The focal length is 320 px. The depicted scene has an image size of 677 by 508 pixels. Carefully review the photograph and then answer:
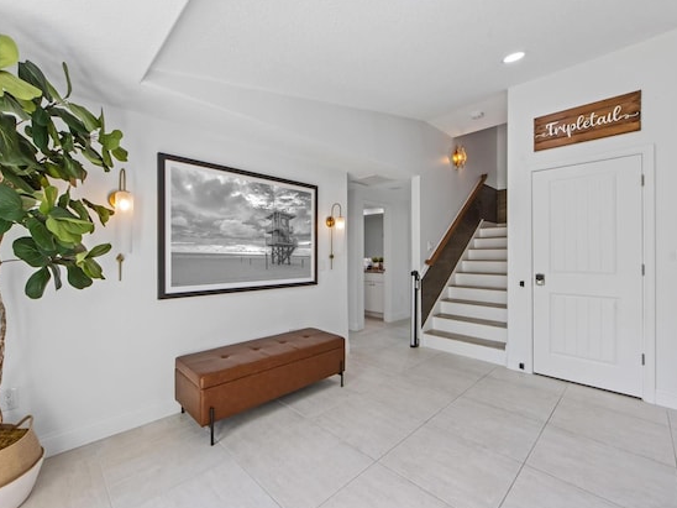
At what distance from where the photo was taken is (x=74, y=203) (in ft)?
5.04

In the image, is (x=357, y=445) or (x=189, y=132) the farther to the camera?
(x=189, y=132)

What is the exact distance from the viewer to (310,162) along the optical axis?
3.65 meters

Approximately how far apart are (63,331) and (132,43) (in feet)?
6.16

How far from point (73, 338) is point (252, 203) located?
177 cm

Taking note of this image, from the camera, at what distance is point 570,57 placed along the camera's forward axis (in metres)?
3.04

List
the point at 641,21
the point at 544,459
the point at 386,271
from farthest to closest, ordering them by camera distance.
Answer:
the point at 386,271, the point at 641,21, the point at 544,459

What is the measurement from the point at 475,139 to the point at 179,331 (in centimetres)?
602

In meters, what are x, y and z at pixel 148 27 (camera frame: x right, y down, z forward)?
(-0.95, -1.13, 1.55)

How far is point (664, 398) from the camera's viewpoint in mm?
2870

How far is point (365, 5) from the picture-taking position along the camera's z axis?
1.92m

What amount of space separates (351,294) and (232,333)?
271 cm

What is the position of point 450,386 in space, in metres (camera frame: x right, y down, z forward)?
(1.08, 1.30, 3.22)

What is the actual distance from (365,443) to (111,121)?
9.68 ft

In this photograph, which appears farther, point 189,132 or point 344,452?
point 189,132

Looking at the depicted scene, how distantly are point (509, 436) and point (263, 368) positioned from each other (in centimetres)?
185

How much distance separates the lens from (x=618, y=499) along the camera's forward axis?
179cm

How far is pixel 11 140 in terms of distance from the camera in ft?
4.29

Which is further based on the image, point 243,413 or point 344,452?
point 243,413

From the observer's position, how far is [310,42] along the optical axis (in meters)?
2.13

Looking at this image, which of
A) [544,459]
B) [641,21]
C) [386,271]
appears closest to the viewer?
[544,459]

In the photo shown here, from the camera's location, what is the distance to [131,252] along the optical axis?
2379mm

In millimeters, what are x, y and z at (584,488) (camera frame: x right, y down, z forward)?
(1354, 1300, 1865)
